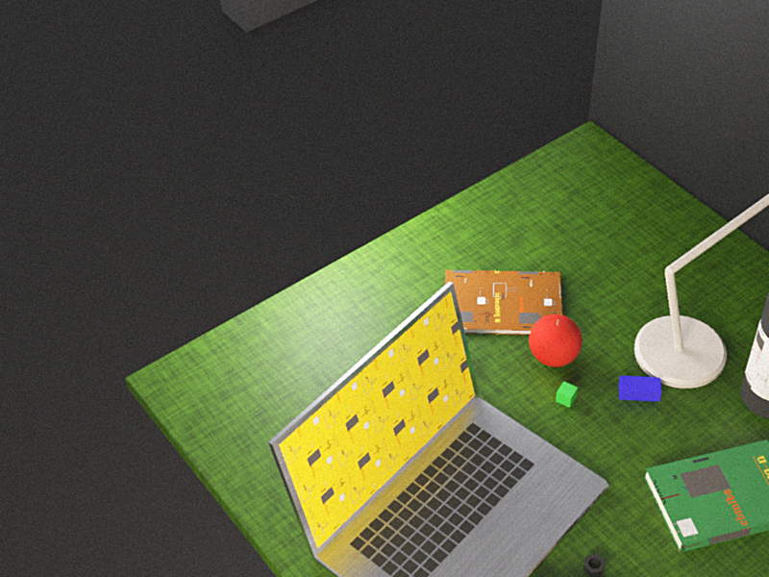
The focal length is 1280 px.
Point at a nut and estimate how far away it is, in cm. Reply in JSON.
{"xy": [596, 561], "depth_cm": 169.9}
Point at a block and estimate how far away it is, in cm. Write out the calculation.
Location: (639, 388)
Edges: (619, 387), (660, 389)
Size in the image = √((660 - 619)² + (389 - 387)²) = 41 px
Physical size ≈ 6.0 cm
Depth = focal length × physical size / size in the image = 1280 × 6.0 / 41 = 187.3 cm
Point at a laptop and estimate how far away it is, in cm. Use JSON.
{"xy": [426, 465], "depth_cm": 180.2}
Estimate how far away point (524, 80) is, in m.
3.77
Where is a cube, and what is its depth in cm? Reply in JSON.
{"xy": [566, 394], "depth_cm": 186.7}
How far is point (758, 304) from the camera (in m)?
2.00
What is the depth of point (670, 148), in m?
2.17
